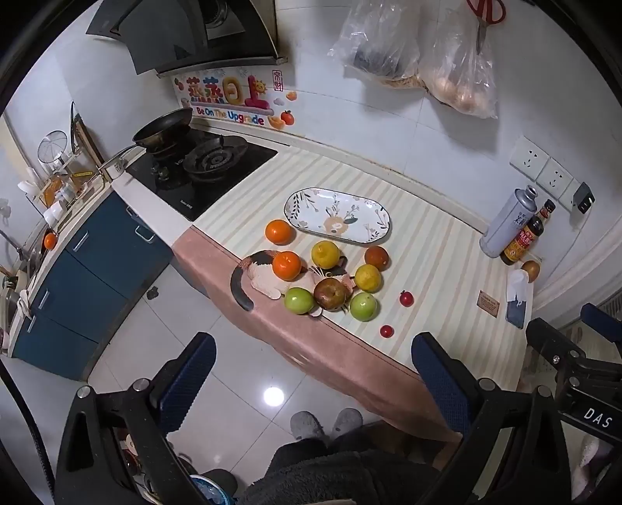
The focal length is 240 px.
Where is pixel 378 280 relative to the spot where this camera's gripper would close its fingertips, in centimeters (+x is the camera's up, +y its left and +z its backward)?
(0.1, -13.6, -35.1)

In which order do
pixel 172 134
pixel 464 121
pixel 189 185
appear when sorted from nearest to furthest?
pixel 464 121
pixel 189 185
pixel 172 134

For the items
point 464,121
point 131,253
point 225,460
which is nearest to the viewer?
point 464,121

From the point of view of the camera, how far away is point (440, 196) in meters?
0.611

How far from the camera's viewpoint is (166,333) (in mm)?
1205

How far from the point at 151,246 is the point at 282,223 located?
3.740 ft

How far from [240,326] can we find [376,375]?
1.382 ft

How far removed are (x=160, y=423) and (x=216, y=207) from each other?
26.62 inches

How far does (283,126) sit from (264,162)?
167mm

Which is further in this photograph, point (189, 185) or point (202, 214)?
point (189, 185)

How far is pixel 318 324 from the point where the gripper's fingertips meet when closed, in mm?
356

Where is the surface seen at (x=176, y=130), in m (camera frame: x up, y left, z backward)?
(0.566, 0.576, -0.775)

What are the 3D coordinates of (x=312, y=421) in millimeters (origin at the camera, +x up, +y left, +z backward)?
(-742, 2, -955)

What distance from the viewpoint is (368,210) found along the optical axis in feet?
2.023

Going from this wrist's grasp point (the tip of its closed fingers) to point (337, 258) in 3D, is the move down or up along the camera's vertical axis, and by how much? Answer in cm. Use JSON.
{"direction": "up", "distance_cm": 4.6}

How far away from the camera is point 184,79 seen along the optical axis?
0.775 meters

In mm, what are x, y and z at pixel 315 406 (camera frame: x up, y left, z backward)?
(-701, -15, -1030)

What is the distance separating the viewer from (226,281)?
1.736 feet

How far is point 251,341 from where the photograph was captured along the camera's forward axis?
3.932 ft

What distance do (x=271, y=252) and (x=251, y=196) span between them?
216 millimetres

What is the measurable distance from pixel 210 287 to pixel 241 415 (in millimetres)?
830

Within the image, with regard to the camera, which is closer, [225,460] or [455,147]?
[455,147]

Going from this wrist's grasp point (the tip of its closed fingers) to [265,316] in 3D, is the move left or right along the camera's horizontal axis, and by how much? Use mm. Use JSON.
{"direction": "left", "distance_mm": 99}

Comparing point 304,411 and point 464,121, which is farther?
point 304,411

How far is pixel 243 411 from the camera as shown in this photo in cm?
100.5

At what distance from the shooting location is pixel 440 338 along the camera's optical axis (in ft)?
1.469

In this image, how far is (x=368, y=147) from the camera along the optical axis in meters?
0.651
